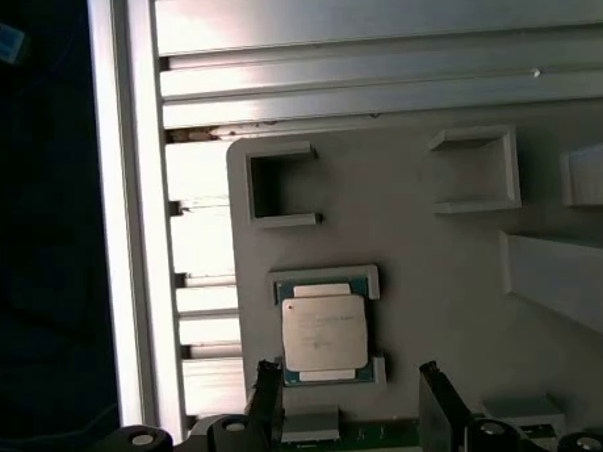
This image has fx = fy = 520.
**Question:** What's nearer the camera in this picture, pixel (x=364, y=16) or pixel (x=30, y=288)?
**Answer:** pixel (x=364, y=16)

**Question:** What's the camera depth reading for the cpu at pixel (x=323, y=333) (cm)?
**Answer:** 26.4

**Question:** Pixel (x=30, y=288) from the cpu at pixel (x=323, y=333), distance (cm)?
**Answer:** 110.0

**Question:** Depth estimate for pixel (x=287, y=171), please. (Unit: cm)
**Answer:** 27.9

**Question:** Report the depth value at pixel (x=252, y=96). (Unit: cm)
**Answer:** 28.5

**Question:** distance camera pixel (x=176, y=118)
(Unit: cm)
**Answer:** 28.9

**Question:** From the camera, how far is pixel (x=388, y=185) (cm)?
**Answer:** 27.4

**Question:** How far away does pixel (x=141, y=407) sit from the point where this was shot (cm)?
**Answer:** 29.5

